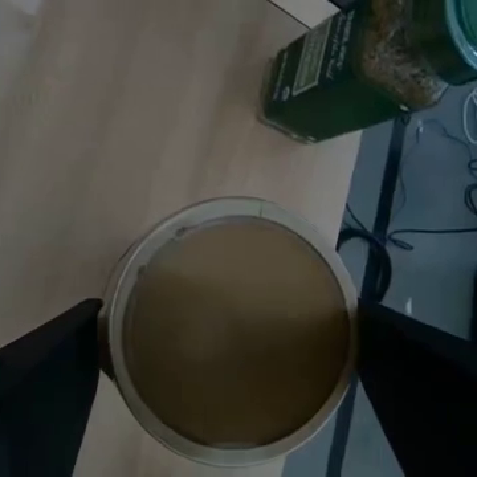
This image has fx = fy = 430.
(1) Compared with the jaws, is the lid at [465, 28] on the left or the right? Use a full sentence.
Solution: In this image, the lid at [465, 28] sits on the gripper's right.
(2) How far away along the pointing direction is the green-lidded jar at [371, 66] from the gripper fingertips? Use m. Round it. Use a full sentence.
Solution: The forward distance from the fingertips along the gripper's axis to the green-lidded jar at [371, 66] is 0.09 m.
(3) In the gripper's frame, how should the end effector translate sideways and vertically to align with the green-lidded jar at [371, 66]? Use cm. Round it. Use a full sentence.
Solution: The in-plane displacement from the gripper axis to the green-lidded jar at [371, 66] amounts to 6 cm right and 6 cm up.
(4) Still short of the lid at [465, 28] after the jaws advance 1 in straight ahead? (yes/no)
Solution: Yes.
